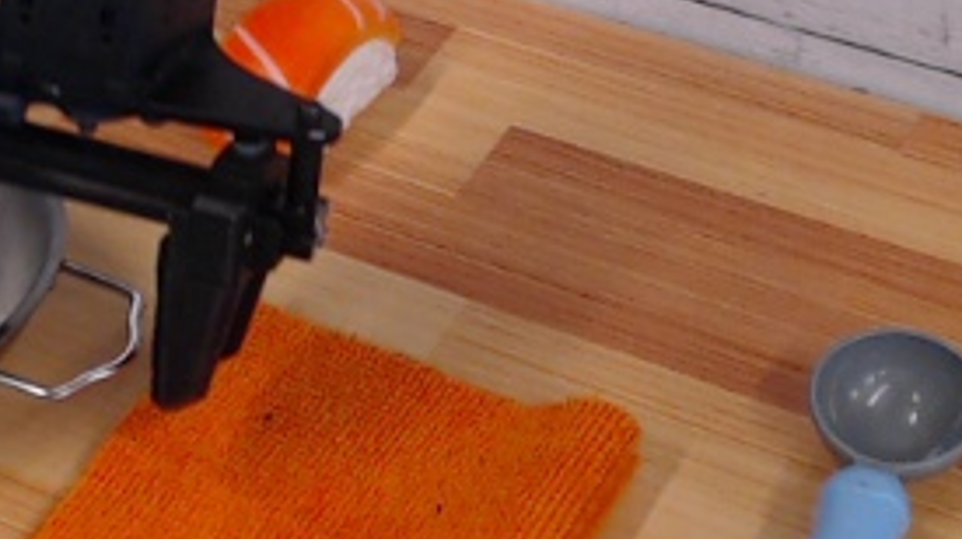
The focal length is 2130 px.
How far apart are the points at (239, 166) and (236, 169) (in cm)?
0.1
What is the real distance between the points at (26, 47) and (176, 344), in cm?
6.5
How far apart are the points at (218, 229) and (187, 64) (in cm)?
3.5
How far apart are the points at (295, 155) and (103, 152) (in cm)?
4.1
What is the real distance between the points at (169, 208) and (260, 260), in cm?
3.0
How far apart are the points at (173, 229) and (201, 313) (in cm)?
1.8
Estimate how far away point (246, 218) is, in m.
0.40
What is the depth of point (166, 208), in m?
0.41
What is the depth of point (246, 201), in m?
0.40
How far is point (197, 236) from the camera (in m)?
0.40
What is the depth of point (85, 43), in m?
0.39
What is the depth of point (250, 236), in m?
0.41
